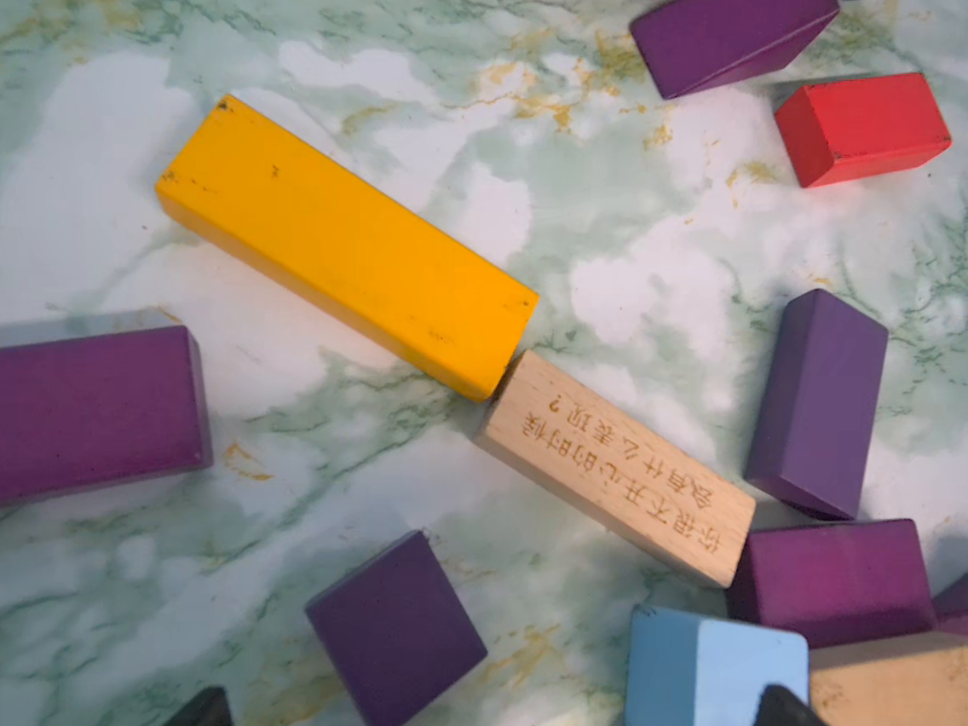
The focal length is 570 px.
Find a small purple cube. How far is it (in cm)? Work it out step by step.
Location: (393, 635)
Endpoints: (360, 566), (433, 701)
Apparent span = √((433 − 360)² + (701 − 566)²) = 153 px
Real span ≈ 3.2 cm
Distance from the camera = focal length × real span ÷ apparent span = 570 × 3.2 ÷ 153 = 11.9 cm
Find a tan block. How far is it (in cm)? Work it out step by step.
Location: (609, 465)
Endpoints: (497, 393), (742, 549)
Apparent span = √((742 − 497)² + (549 − 393)²) = 290 px
Real span ≈ 7.6 cm
Distance from the camera = focal length × real span ÷ apparent span = 570 × 7.6 ÷ 290 = 14.9 cm
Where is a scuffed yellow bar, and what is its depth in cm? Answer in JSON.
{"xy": [347, 244], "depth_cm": 14.0}
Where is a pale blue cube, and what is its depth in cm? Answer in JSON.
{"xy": [699, 690], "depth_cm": 12.5}
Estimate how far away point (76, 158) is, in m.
0.141
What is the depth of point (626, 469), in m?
0.149
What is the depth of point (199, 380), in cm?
13.1
